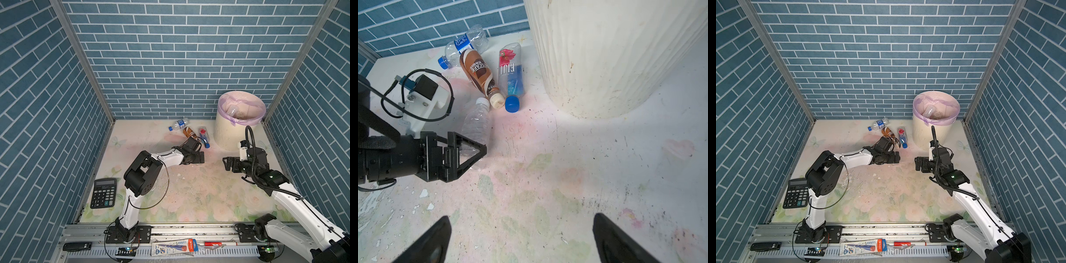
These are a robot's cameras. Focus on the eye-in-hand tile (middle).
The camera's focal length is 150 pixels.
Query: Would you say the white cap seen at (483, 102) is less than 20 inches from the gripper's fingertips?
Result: yes
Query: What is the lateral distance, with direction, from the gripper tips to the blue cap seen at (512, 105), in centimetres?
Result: About 1.2 centimetres left, I think.
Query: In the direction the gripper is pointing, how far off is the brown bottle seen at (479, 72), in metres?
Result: Close to 0.307 metres.
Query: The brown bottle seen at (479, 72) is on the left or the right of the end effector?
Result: Left, no doubt.
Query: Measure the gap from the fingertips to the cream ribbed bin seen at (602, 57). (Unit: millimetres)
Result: Looks like 188 millimetres.
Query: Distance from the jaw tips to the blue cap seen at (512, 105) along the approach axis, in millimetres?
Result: Something like 238 millimetres.
